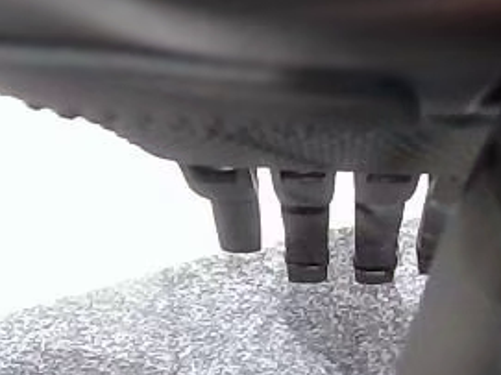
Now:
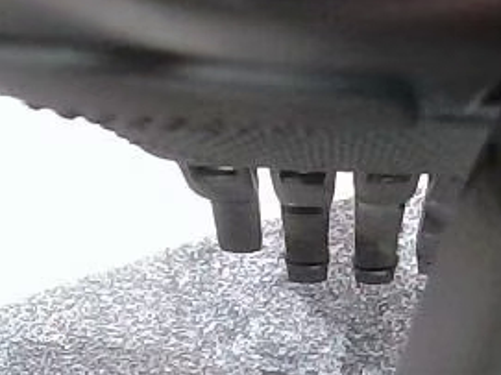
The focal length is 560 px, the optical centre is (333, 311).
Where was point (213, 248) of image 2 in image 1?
[194, 273]
